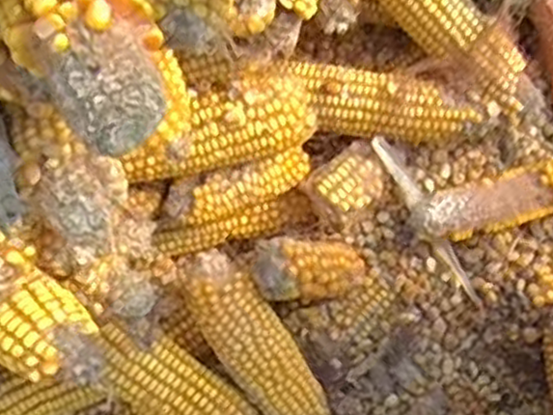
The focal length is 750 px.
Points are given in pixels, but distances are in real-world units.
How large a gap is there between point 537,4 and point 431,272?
22.0 centimetres

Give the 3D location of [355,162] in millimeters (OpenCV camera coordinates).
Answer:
(56, -32, 527)

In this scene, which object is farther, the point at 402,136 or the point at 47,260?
the point at 402,136

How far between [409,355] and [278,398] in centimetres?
10.7

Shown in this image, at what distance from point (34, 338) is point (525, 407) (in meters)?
0.382

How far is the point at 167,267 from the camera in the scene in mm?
580

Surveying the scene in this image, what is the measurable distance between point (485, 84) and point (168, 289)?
27.7 centimetres

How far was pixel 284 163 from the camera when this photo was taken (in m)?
0.530

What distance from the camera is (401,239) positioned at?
56.9 centimetres

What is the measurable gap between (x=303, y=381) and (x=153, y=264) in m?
0.142

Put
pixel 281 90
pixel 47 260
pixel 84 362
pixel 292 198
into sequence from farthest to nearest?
pixel 292 198 > pixel 281 90 > pixel 47 260 > pixel 84 362

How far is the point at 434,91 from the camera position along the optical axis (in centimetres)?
51.5

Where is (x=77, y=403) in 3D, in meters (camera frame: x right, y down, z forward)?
(-0.155, 0.154, 0.618)

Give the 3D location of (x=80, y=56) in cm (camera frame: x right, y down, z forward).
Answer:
(-6.9, -5.4, 27.8)

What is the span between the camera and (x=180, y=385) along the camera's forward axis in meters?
0.527

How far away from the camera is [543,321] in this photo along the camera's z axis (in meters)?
0.557

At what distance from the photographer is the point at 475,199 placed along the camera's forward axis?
0.533m

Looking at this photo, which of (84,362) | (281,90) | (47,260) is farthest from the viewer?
(281,90)

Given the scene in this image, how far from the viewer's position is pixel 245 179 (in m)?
0.526

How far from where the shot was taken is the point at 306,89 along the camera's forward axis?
0.528m

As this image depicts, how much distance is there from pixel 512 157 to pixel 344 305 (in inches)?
6.92

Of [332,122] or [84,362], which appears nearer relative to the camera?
[84,362]

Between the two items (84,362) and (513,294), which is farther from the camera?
(513,294)
